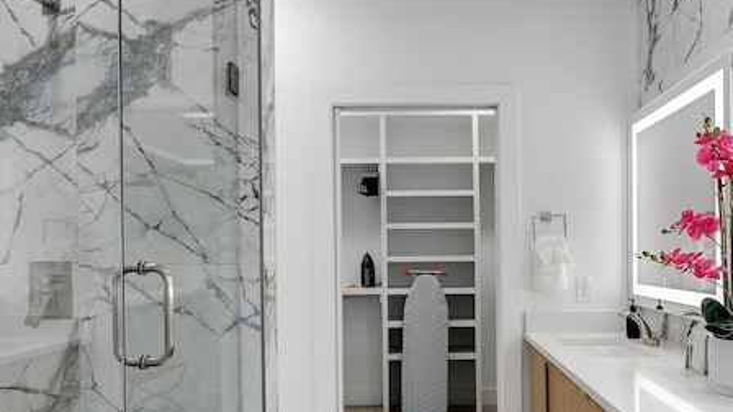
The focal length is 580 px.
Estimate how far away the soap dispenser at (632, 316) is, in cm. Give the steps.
Edge pixels: (631, 299), (633, 339)
Actual size ≈ 18.1 cm
Apparent size = √((633 - 631)² + (339 - 299)²) = 40 px
Distance from the camera = focal length × actual size / apparent size = 580 × 18.1 / 40 = 262.4 cm
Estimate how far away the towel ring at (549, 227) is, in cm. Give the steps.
Edge pixels: (531, 225), (566, 225)
Actual size ≈ 16.9 cm
Apparent size = 566 - 531 = 35 px
Distance from the camera = focal length × actual size / apparent size = 580 × 16.9 / 35 = 280.1 cm
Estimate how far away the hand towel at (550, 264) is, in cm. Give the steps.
Edge pixels: (550, 236), (551, 291)
Actual size ≈ 25.7 cm
Apparent size = √((551 - 550)² + (291 - 236)²) = 55 px
Distance from the camera = focal length × actual size / apparent size = 580 × 25.7 / 55 = 271.0 cm
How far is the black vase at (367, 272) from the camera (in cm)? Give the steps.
Edge pixels: (366, 252), (368, 288)
Actual size ≈ 27.1 cm
Apparent size = √((368 - 366)² + (288 - 252)²) = 36 px
Distance from the camera = focal length × actual size / apparent size = 580 × 27.1 / 36 = 436.6 cm
